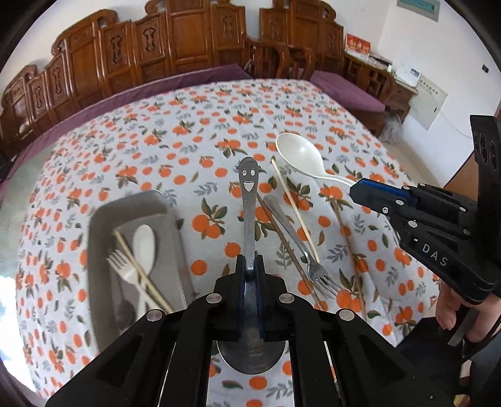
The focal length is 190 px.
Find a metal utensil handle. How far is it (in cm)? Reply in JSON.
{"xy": [270, 201], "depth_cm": 28.9}
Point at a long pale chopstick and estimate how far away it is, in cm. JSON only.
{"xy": [155, 294], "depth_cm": 20.1}
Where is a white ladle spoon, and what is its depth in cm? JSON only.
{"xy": [300, 153], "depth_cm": 19.8}
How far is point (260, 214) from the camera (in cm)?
27.7
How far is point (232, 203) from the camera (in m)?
0.28
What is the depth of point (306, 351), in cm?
5.1
